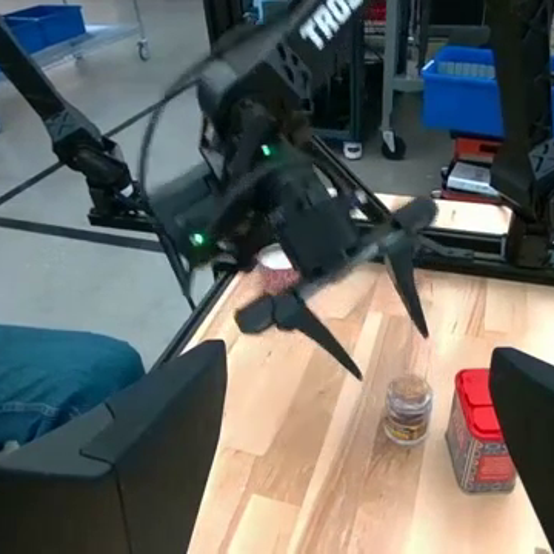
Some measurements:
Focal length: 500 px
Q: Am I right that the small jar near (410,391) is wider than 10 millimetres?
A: yes
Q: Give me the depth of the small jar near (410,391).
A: roughly 417 millimetres
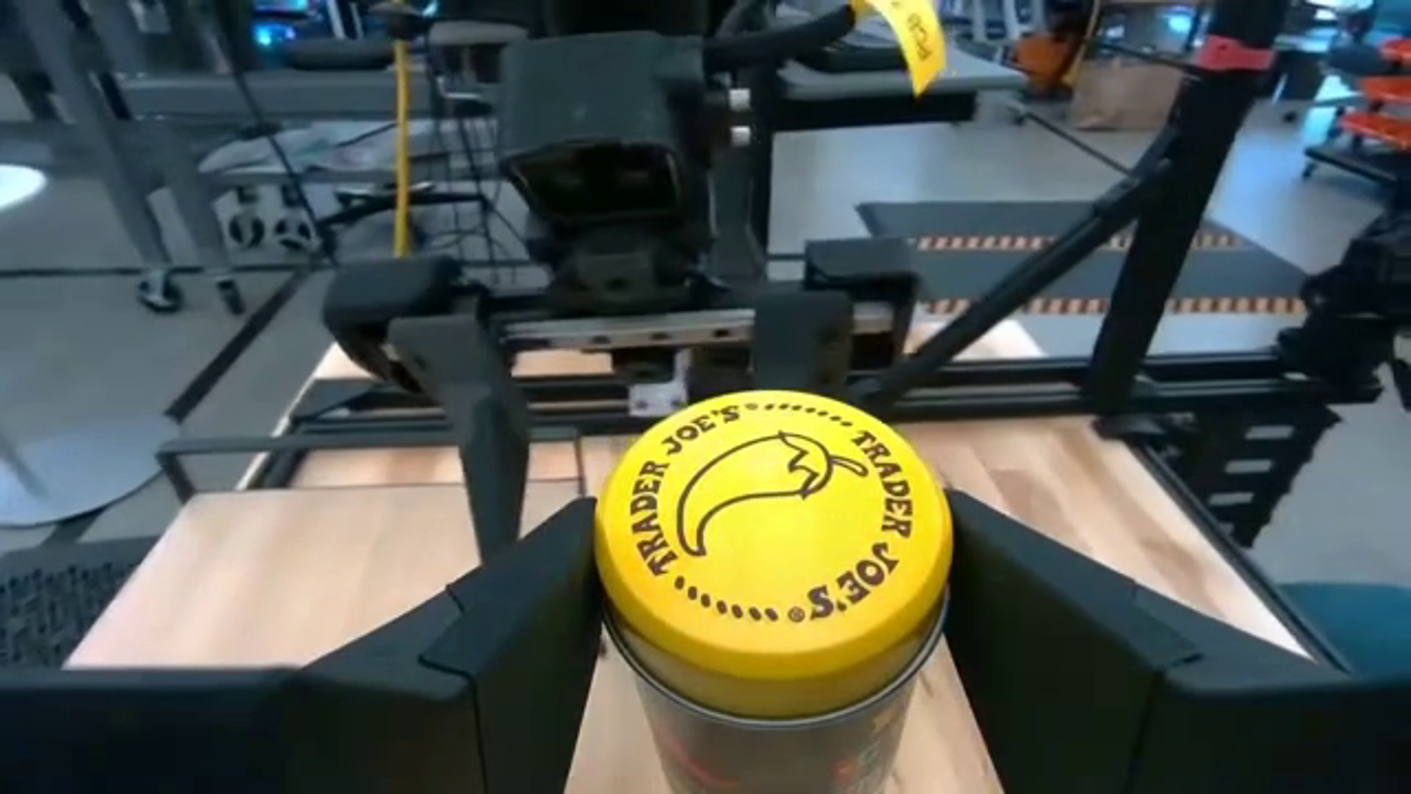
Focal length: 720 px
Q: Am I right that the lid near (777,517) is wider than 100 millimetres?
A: no
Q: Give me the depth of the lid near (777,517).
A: roughly 92 millimetres
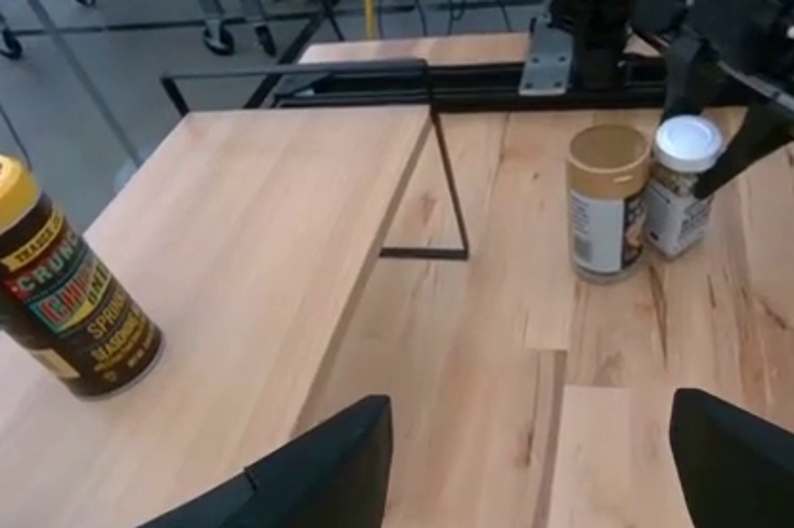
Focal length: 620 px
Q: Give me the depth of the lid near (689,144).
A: roughly 425 millimetres
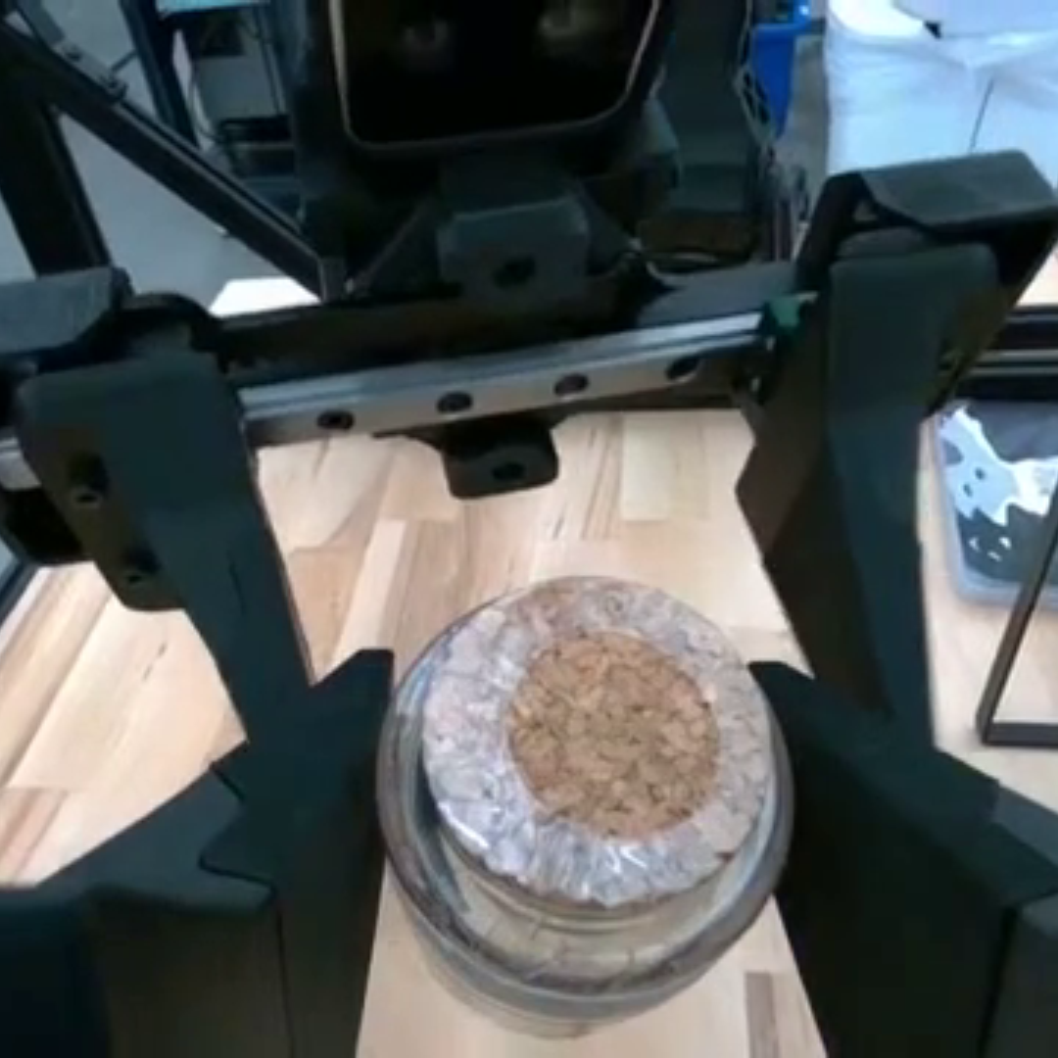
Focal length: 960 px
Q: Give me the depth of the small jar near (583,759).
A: roughly 80 millimetres
